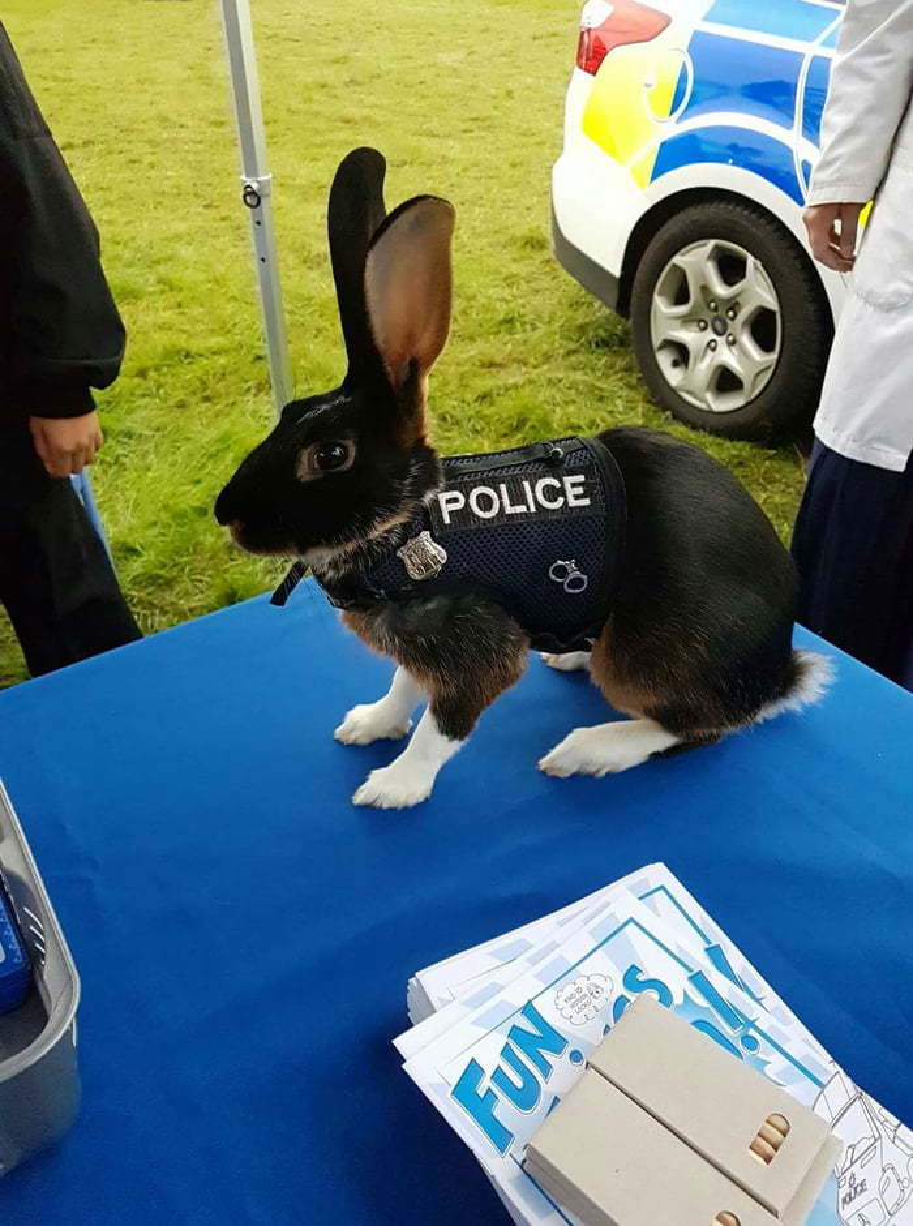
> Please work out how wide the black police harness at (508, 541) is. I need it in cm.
about 13.0 centimetres
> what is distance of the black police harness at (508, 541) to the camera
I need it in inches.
about 39.9 inches
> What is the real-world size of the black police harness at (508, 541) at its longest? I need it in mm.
about 234 millimetres
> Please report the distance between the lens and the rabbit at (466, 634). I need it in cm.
about 102.5 centimetres
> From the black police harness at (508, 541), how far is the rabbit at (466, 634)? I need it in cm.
about 6.6 centimetres
